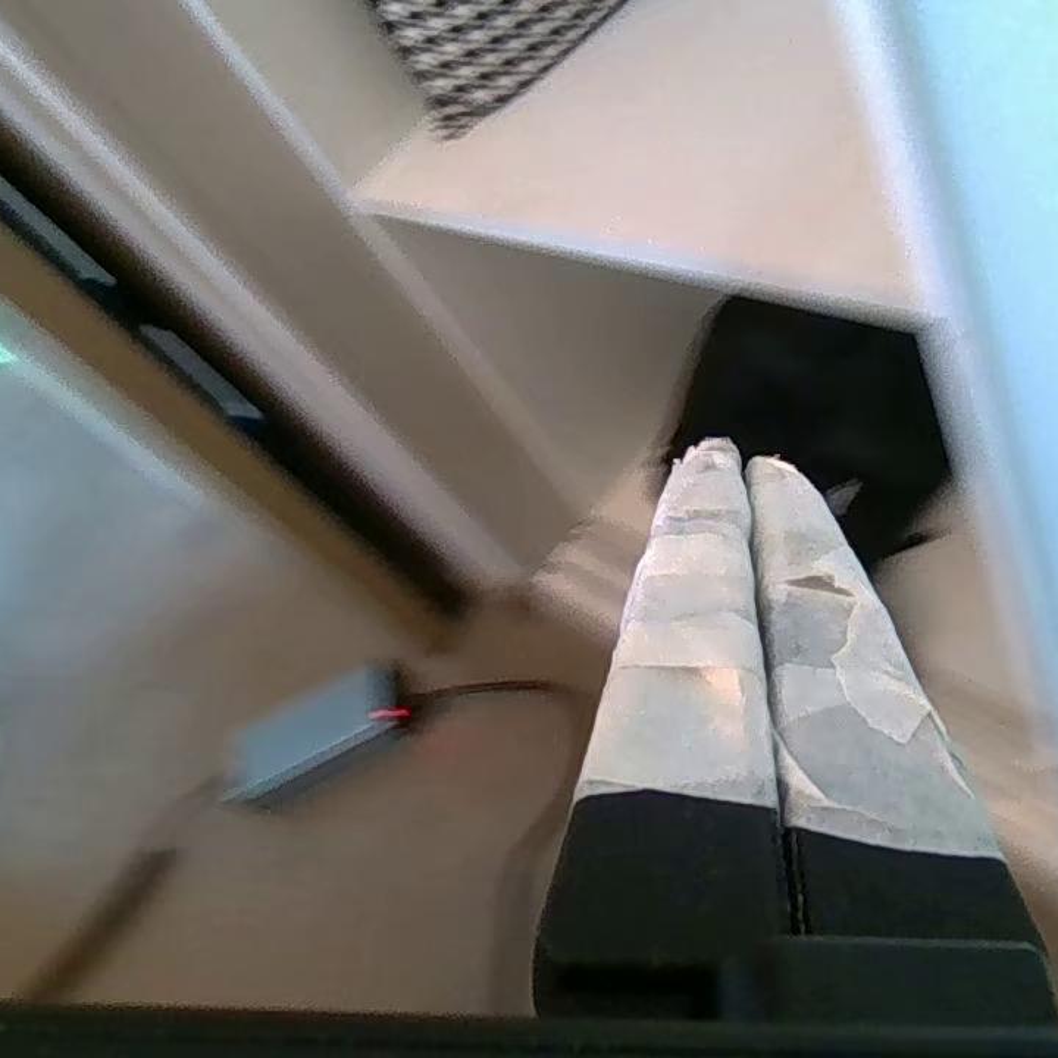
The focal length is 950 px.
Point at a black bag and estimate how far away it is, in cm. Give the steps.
Pixel: (805, 384)
Edges: (691, 368), (950, 476)
Size in pixels = √((950 − 691)² + (476 − 368)²) = 281 px
Real size ≈ 29.5 cm
Depth = focal length × real size ÷ size in pixels = 950 × 29.5 ÷ 281 = 99.7 cm
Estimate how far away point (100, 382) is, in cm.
83.3
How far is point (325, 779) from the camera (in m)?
1.16
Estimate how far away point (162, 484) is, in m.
1.80
